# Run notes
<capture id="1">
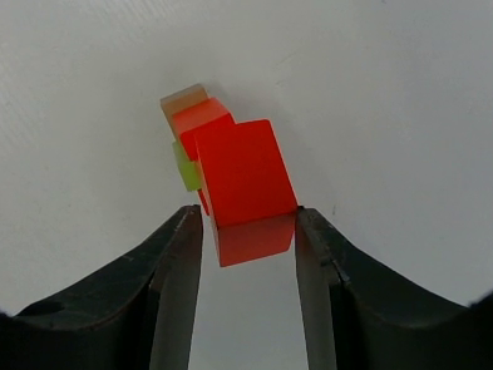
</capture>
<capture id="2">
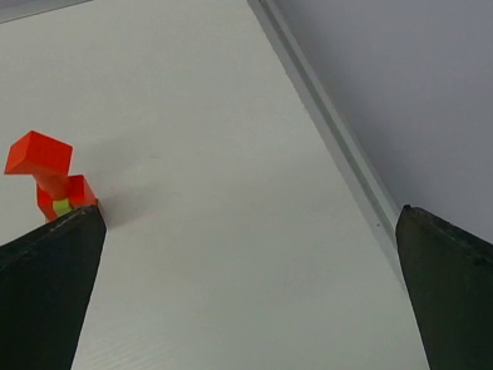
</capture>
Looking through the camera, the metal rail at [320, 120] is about fifty-five centimetres away.
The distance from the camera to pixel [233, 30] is sixty centimetres.
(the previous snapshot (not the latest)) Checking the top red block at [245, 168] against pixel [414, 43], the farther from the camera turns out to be pixel [414, 43].
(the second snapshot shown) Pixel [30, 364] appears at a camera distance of eleven centimetres.
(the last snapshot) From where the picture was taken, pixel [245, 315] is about forty-six centimetres away.
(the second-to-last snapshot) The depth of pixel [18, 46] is twenty-five centimetres.
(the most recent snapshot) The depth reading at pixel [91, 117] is fifty-three centimetres.
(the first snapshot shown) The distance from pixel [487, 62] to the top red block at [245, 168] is twenty-two centimetres.
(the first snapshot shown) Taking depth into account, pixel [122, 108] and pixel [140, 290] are twenty centimetres apart.
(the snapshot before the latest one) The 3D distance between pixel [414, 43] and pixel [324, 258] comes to twenty-three centimetres.
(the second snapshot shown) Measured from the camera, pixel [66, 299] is twelve centimetres away.
